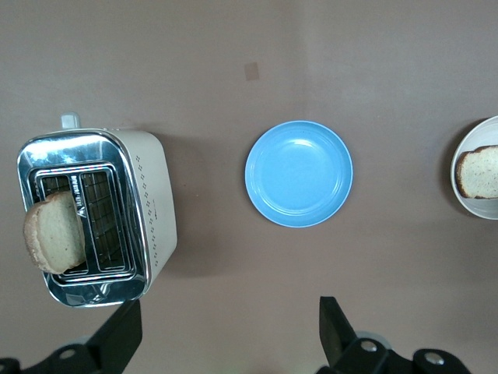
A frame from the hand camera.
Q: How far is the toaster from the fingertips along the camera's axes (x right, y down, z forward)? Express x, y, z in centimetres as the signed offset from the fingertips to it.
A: -17.0, -8.7, 22.8
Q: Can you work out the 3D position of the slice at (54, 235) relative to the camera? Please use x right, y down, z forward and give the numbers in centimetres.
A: -25.3, 5.8, 38.4
